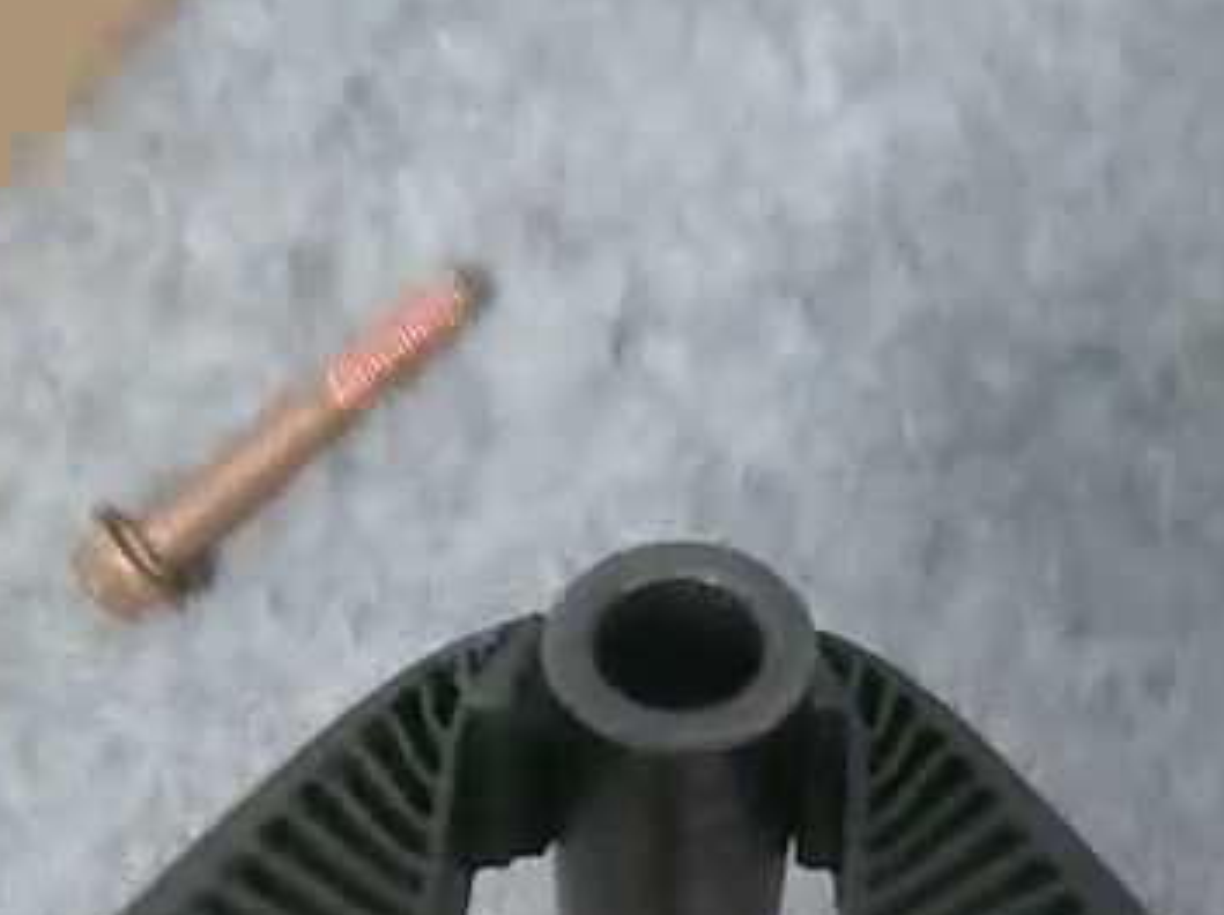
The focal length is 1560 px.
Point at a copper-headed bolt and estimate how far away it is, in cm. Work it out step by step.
Pixel: (133, 563)
Endpoints: (84, 593), (438, 349)
Size in pixels = sqrt((438 - 84)^2 + (593 - 349)^2) = 430 px
Physical size ≈ 6.5 cm
Depth = focal length * physical size / size in pixels = 1560 * 6.5 / 430 = 23.6 cm
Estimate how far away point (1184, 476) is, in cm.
22.1
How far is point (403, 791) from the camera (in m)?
0.109
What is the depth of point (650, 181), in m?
0.256
